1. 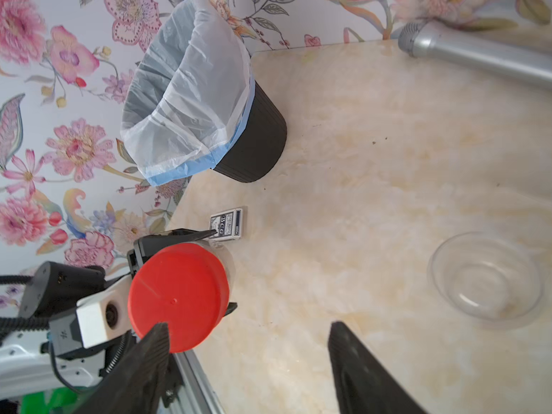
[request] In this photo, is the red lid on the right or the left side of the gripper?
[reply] Left
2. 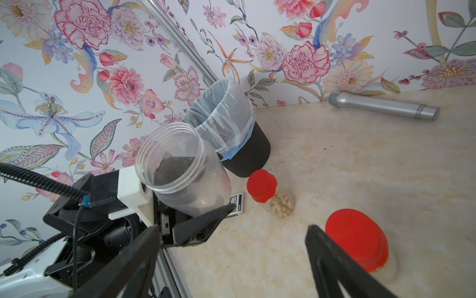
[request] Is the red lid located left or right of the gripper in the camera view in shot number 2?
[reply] Right
